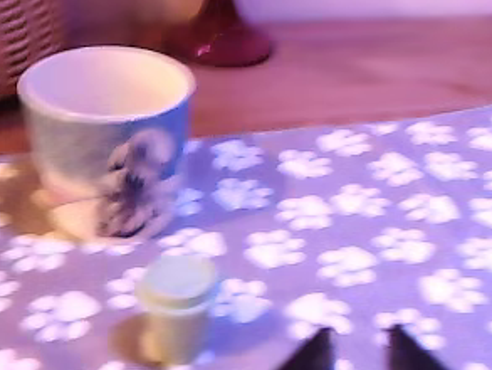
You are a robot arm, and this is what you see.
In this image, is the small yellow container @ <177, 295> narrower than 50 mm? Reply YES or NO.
YES.
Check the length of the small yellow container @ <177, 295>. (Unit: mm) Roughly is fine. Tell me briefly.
Somewhere around 48 mm.
